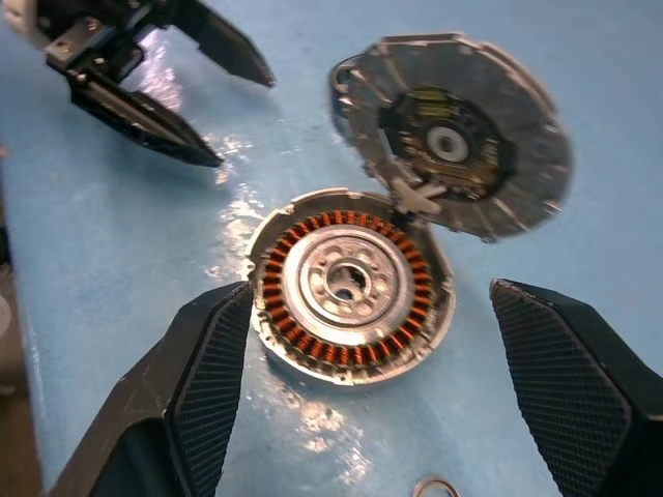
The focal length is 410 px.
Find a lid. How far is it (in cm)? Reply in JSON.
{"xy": [454, 126], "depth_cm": 15.9}
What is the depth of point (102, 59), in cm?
21.7
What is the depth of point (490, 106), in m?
0.142
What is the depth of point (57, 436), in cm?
18.3
